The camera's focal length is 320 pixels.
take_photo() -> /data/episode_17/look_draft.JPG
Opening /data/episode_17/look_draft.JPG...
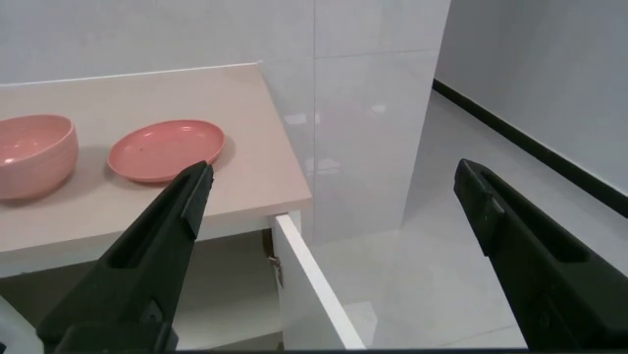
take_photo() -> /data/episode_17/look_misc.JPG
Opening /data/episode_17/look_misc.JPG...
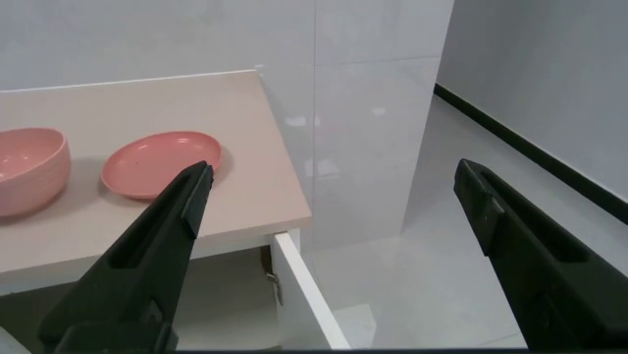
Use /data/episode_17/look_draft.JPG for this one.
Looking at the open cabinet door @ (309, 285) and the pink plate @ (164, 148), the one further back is the pink plate.
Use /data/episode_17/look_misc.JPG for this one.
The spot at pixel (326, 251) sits 122 cm from the camera.
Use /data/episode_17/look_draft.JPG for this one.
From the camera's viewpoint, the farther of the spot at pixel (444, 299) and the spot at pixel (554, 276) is the spot at pixel (444, 299).
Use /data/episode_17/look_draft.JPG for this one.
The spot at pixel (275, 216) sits 43 cm from the camera.
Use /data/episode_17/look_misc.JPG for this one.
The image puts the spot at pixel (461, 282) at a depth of 114 cm.
